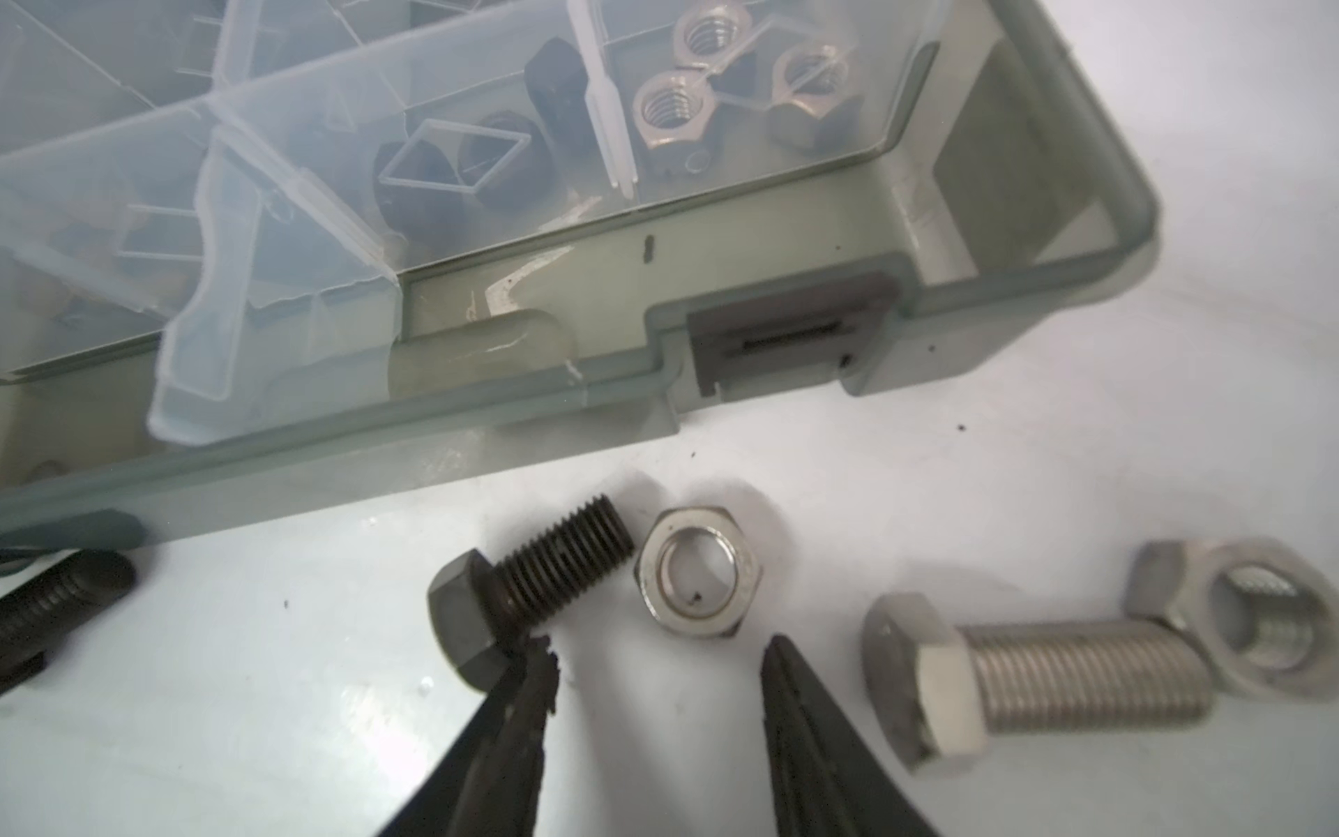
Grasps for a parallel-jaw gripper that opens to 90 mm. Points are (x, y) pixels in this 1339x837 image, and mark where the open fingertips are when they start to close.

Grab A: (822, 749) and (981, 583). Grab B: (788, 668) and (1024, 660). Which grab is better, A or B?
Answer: B

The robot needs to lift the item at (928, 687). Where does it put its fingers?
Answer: [[812, 667], [1001, 671]]

